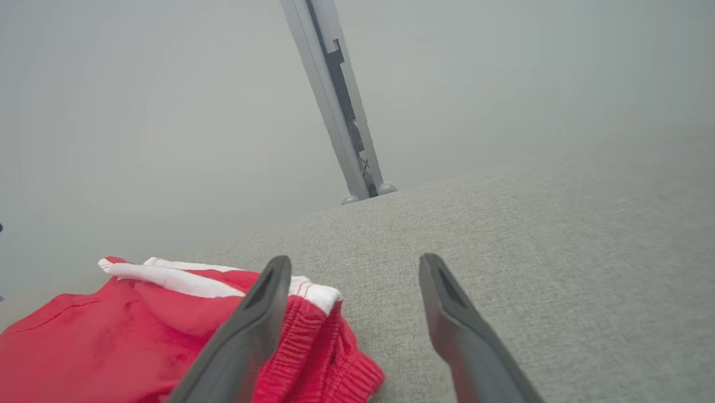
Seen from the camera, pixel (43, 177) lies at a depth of 0.63m.
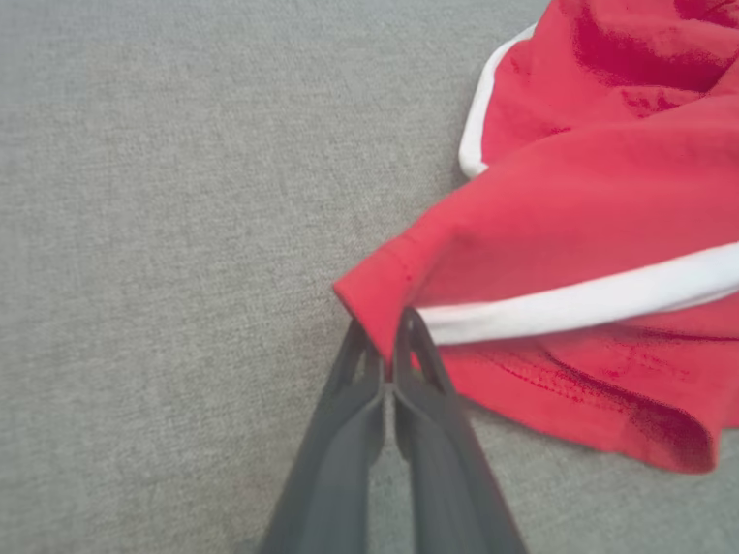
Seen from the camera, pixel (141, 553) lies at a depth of 0.11m.
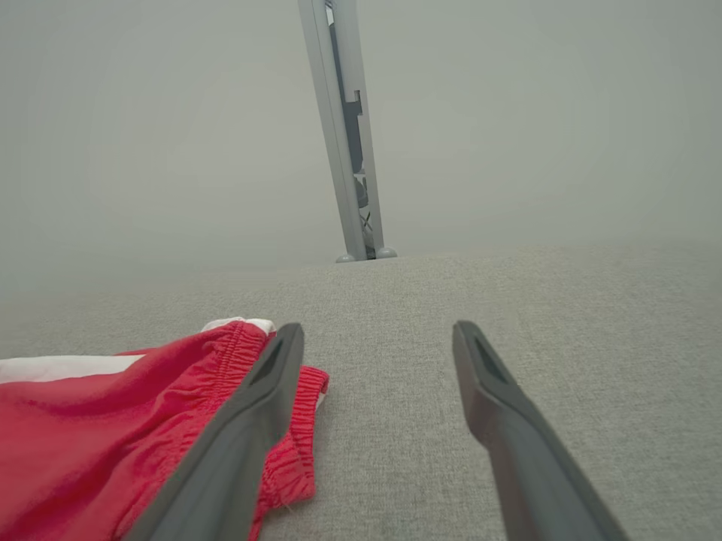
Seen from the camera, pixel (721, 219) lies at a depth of 0.64m.
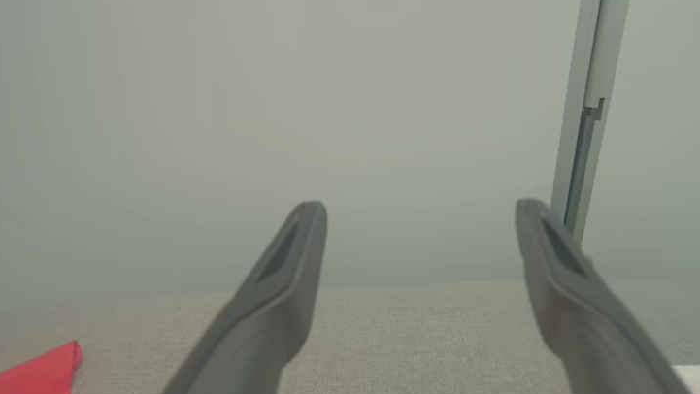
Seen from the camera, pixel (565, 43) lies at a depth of 0.64m.
